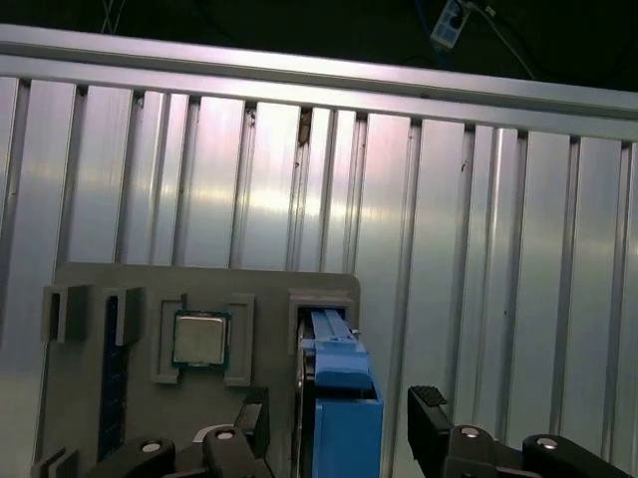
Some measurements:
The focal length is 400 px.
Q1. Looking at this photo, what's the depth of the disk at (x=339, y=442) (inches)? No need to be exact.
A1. That's 5 in.

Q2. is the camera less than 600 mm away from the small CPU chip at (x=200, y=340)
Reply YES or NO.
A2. YES

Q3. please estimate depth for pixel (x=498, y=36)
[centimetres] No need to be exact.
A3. Estimated at 116 cm.

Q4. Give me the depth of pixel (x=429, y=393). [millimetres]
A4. 138 mm, roughly.

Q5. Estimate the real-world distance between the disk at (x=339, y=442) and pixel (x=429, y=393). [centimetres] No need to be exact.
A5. Just about 4 cm.

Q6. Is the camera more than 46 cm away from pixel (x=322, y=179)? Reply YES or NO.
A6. NO

